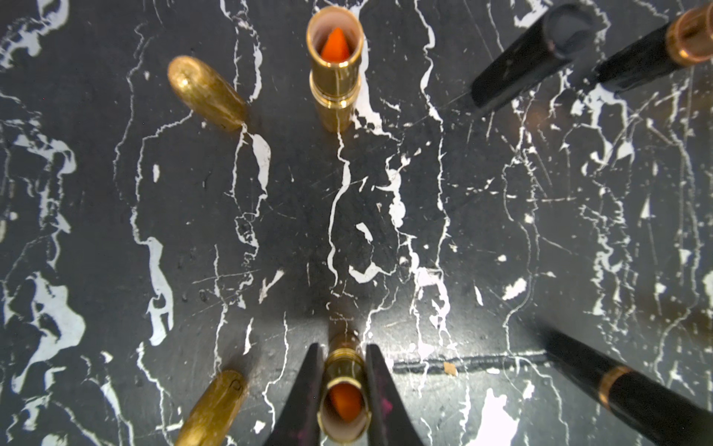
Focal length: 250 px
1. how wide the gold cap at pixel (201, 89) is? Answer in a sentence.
That'd be about 1.7 centimetres.
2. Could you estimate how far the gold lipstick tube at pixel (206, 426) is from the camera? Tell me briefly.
Depth: 10.2 centimetres.
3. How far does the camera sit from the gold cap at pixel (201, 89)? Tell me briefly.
Roughly 9.5 centimetres.
